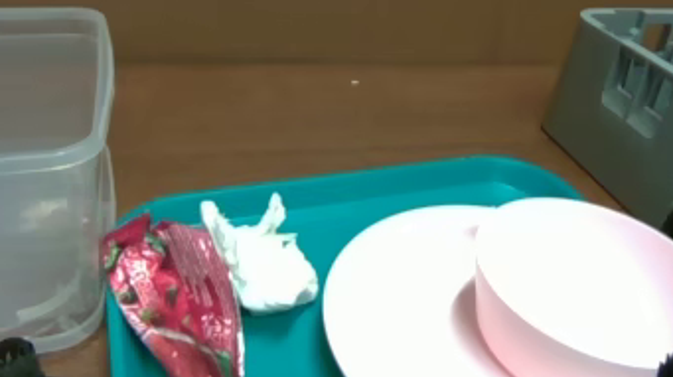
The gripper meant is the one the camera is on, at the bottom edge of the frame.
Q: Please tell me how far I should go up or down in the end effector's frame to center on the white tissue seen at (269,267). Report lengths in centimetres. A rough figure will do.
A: down by 12
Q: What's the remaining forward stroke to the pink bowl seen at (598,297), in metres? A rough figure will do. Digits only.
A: 0.22
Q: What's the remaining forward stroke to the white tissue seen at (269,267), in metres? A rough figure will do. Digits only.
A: 0.19
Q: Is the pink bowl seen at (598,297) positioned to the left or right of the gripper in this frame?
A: right
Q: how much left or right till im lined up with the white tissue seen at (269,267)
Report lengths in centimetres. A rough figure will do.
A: left by 4
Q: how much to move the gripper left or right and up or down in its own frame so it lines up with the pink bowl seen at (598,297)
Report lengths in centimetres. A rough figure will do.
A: right by 14, then down by 16
